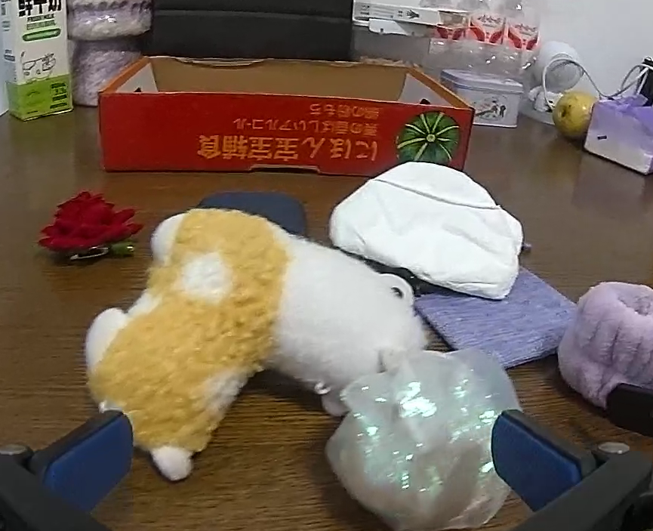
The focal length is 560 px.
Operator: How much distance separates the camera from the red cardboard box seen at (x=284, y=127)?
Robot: 18.1 in
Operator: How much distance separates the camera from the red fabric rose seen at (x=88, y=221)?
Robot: 12.4 in
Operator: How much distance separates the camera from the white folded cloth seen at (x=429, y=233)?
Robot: 12.7 in
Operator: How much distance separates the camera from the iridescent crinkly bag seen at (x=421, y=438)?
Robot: 6.2 in
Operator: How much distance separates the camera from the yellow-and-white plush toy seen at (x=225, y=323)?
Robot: 7.8 in
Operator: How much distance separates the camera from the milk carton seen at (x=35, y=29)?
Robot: 22.6 in
